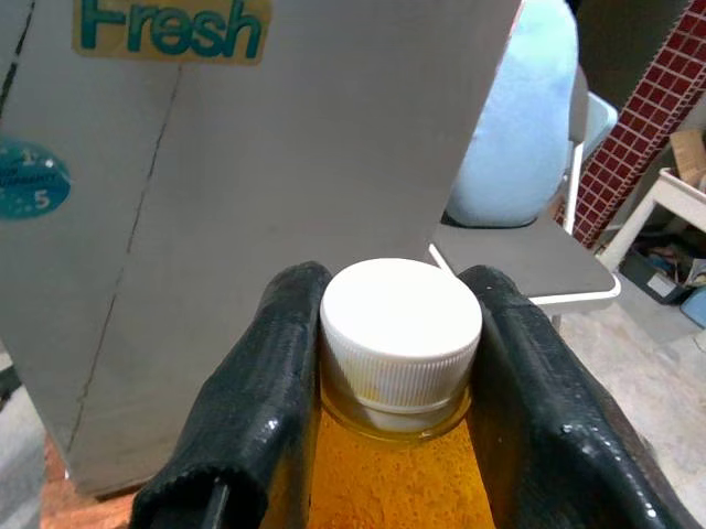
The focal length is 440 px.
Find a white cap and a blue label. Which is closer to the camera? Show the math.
White cap: pixel (400, 320), depth ≈ 7.3 cm
Blue label: pixel (35, 184), depth ≈ 30.6 cm
Depths: 7.3 < 30.6
Closer: white cap
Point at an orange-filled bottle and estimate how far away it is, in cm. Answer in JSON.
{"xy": [403, 407], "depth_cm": 7.1}
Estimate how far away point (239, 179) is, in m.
0.375
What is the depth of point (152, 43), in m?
0.278
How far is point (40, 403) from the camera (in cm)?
45.3
